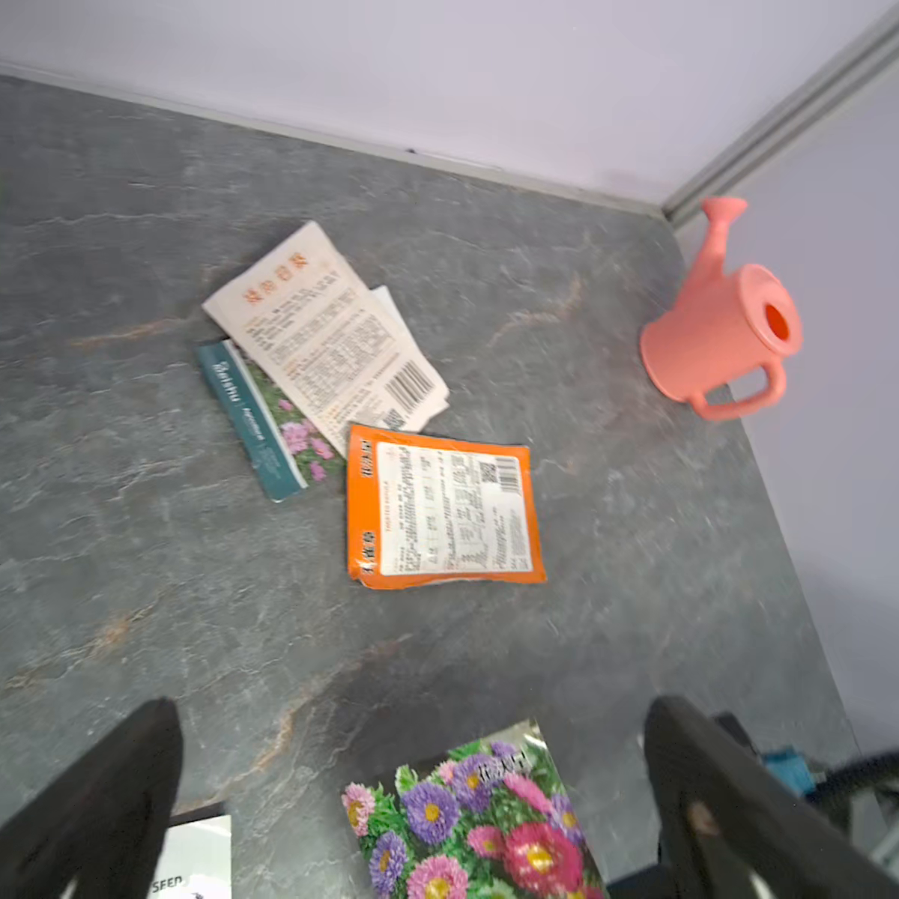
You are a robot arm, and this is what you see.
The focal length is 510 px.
(1) In an unaltered print of this photo, which half, right or left, should you tell a friend to check for the teal-edged packet @ (x=257, y=425)? Answer in JSON.
Solution: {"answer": "left"}
(2) When the teal-edged packet @ (x=257, y=425) is dragged toward the photo's centre, which side of it leads, right or left? Answer in JSON.
Solution: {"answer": "right"}
